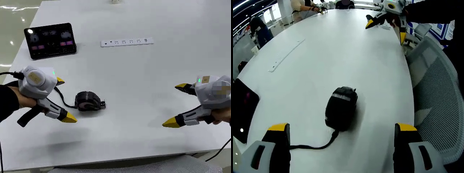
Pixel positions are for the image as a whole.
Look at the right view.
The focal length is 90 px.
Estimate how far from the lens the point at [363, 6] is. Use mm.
2604 mm.
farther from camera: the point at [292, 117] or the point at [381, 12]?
The point at [381, 12].
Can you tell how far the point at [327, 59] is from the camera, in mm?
340 mm.
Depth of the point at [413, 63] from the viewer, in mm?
322 mm.
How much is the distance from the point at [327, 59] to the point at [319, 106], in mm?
194 mm.
